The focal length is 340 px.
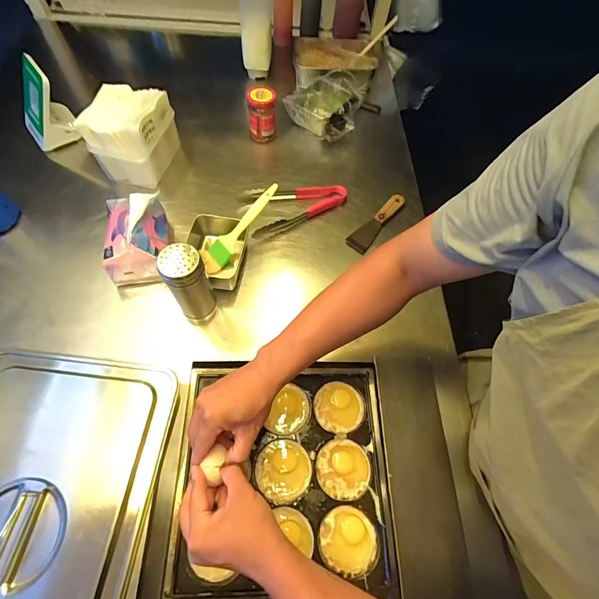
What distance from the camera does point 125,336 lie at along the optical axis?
622 millimetres

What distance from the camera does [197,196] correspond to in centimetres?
73.9

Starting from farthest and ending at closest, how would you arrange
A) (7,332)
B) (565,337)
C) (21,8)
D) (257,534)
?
(21,8) > (7,332) > (257,534) > (565,337)

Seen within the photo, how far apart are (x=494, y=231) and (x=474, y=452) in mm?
304

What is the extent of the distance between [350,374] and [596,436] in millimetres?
357

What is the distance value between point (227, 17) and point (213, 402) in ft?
3.918

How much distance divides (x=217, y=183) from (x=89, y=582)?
69.5cm

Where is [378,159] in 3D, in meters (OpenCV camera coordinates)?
(0.197, -0.351, 0.845)

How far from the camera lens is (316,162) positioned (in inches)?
33.81

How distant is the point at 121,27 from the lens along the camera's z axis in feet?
3.514

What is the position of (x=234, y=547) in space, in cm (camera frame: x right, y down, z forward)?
(-6.6, 25.3, 34.3)

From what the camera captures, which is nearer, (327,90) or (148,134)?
(148,134)

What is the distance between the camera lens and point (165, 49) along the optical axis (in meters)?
1.219

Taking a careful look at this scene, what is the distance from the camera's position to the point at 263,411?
1.360 feet

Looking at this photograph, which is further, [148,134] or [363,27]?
[363,27]

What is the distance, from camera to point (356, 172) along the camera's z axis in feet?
2.608

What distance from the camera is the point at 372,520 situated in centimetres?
46.7

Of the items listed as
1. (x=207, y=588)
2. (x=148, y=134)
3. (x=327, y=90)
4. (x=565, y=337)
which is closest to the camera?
(x=565, y=337)

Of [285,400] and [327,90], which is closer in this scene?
[285,400]

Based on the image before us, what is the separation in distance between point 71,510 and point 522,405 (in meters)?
0.534

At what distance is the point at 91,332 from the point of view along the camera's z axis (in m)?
0.597

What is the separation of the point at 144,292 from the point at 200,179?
11.54 inches

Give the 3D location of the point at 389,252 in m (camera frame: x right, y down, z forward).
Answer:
(0.109, -0.056, 0.407)
